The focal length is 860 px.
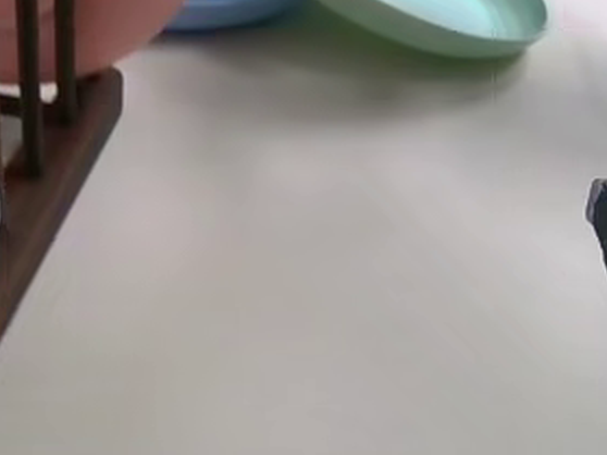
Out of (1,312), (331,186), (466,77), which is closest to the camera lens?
(1,312)

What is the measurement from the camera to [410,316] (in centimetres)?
30.9

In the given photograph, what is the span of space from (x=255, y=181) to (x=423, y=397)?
4.73 inches

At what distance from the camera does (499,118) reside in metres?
0.430

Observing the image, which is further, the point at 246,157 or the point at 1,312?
the point at 246,157

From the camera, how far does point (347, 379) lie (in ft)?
0.921

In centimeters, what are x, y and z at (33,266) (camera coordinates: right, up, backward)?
(-9.3, -1.4, -29.4)

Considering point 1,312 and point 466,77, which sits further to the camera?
point 466,77

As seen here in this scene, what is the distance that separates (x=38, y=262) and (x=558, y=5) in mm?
395

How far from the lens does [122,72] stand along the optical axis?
1.365 ft

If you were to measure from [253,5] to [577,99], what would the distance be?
6.92 inches

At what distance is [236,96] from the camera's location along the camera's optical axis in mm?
410

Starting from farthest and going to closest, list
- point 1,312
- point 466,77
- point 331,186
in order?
1. point 466,77
2. point 331,186
3. point 1,312

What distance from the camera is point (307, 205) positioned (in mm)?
352

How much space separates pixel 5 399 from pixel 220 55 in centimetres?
23.8

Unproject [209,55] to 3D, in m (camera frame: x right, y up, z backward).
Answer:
(-0.048, 0.088, -0.440)

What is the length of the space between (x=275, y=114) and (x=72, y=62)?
0.112 metres

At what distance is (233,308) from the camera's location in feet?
0.981

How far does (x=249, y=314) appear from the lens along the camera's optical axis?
0.975 feet

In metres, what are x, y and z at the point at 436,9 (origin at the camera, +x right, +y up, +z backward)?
(0.078, 0.128, -0.512)

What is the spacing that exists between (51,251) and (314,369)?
0.339 feet

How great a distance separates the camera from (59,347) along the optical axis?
0.272 meters
